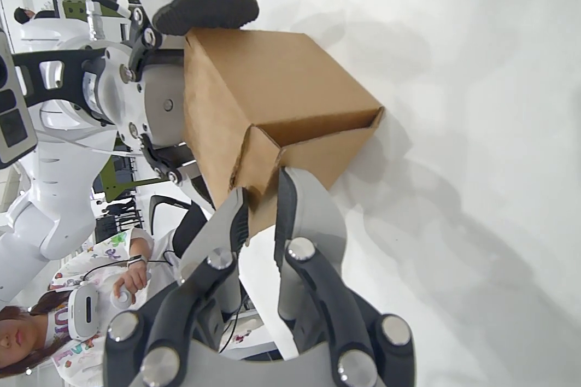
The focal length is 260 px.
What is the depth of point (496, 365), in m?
0.111
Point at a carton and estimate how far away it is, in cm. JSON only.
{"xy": [261, 78], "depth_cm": 12.6}
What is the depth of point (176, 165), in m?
0.190
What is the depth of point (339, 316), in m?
0.067
